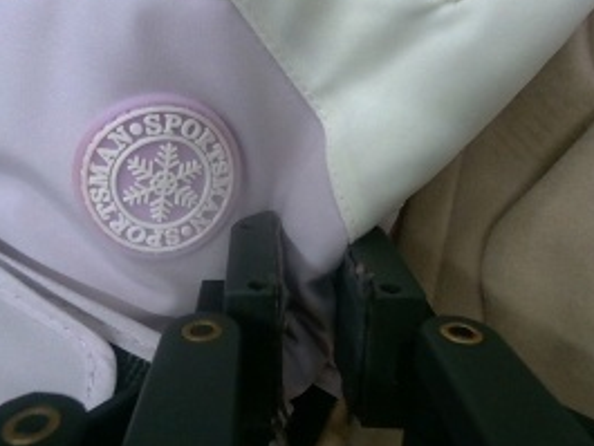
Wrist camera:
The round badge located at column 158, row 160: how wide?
2.8 centimetres.
